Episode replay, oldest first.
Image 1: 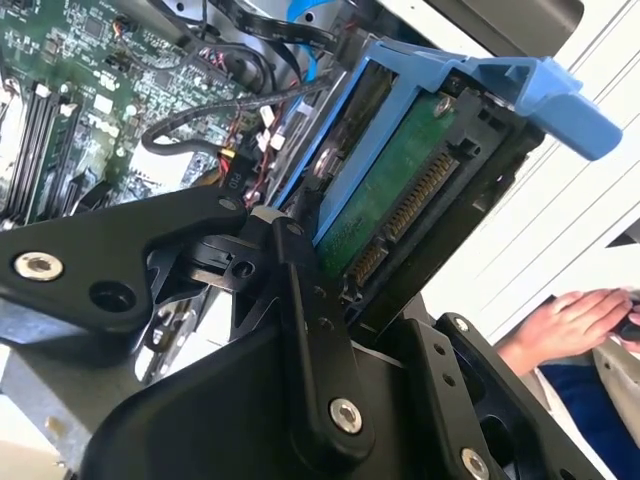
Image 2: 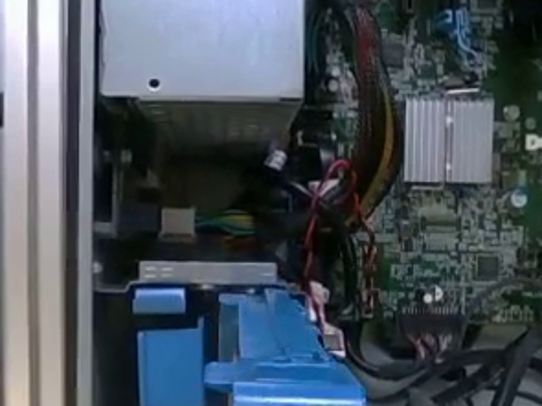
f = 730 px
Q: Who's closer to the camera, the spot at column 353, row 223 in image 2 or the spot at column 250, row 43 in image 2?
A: spot at column 250, row 43 in image 2
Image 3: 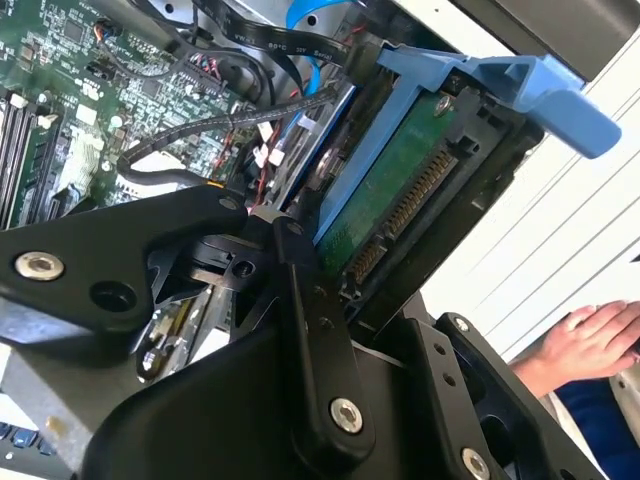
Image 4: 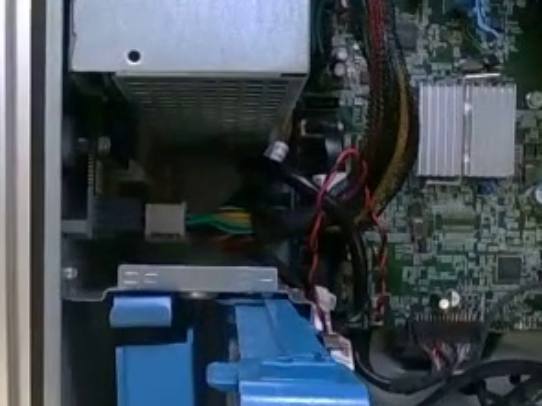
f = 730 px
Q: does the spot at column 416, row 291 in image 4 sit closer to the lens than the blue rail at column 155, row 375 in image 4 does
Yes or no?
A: No
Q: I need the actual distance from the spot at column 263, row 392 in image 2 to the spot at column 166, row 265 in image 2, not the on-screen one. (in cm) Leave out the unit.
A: 13.5
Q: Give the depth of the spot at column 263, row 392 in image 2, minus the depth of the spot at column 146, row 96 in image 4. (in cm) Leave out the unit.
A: -11.4
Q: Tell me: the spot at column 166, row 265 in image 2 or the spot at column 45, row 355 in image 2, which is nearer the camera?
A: spot at column 166, row 265 in image 2
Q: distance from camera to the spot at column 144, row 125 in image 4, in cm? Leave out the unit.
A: 24.9
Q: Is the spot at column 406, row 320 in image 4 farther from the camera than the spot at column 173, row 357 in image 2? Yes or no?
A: Yes
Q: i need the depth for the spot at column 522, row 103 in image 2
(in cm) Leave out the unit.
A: 38.3
